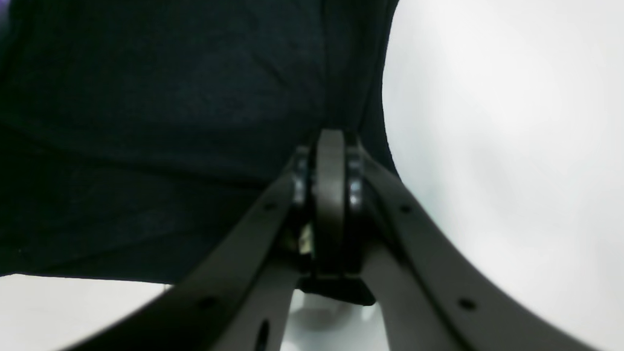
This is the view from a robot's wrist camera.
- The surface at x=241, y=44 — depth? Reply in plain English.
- Measured from the camera, the surface at x=241, y=44 is 172mm away.
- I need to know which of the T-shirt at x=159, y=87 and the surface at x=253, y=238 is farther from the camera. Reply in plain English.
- Of the T-shirt at x=159, y=87 and the surface at x=253, y=238, the one farther from the camera is the T-shirt at x=159, y=87.
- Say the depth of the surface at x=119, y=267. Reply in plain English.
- The depth of the surface at x=119, y=267 is 176mm.
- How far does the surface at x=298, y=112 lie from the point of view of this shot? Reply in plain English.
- The depth at the surface at x=298, y=112 is 171mm.
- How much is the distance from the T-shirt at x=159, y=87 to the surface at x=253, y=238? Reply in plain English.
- The direct distance between the T-shirt at x=159, y=87 and the surface at x=253, y=238 works out to 130mm.
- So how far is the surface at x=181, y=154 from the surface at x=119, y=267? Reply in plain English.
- The distance separating the surface at x=181, y=154 and the surface at x=119, y=267 is roughly 67mm.
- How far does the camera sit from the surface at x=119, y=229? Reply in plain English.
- Looking through the camera, the surface at x=119, y=229 is about 175mm away.
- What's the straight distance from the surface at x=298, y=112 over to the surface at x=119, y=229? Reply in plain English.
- As the crow flies, the surface at x=298, y=112 to the surface at x=119, y=229 is 109mm.
